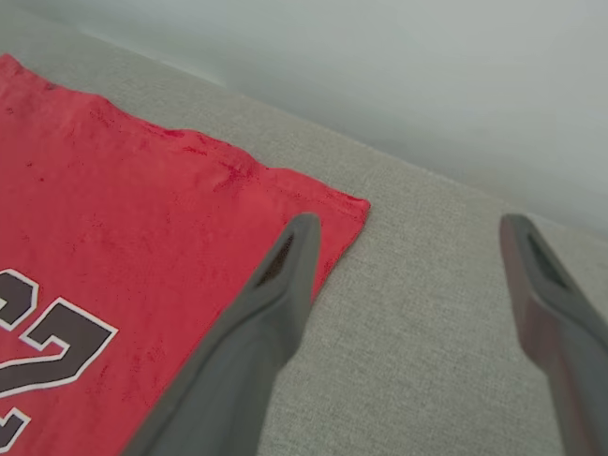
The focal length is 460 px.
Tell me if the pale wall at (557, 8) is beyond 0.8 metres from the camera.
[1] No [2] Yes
[1] No
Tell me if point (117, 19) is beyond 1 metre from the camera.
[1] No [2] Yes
[1] No
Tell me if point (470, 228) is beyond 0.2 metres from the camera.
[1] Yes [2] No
[1] Yes
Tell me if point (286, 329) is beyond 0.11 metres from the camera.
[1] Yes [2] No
[2] No
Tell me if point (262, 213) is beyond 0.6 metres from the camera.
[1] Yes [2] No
[2] No
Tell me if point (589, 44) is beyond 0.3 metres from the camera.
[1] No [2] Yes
[2] Yes
